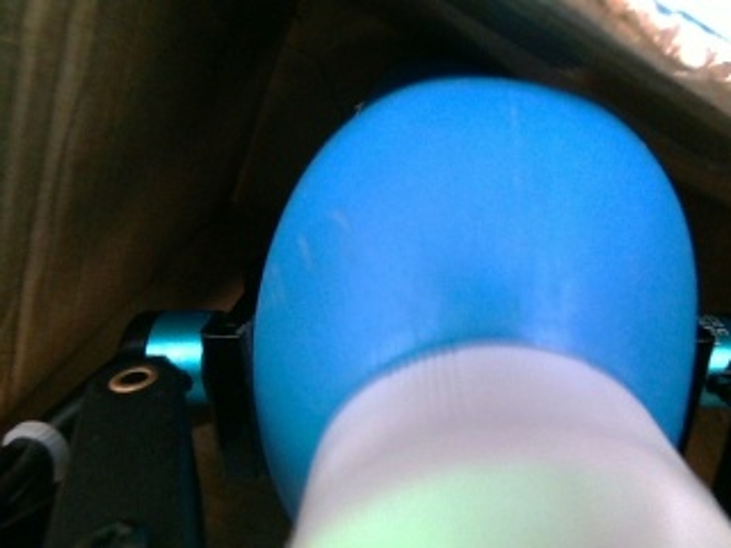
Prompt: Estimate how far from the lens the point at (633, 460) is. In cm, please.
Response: Estimated at 5 cm.

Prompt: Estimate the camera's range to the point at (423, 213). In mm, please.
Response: It's roughly 74 mm from the lens.

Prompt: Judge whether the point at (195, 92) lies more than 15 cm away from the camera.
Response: no

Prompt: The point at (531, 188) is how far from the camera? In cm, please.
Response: Somewhere near 7 cm.

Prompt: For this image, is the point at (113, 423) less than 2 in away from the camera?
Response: no

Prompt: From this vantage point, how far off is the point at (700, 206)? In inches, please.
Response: The point at (700, 206) sits about 8 in away.

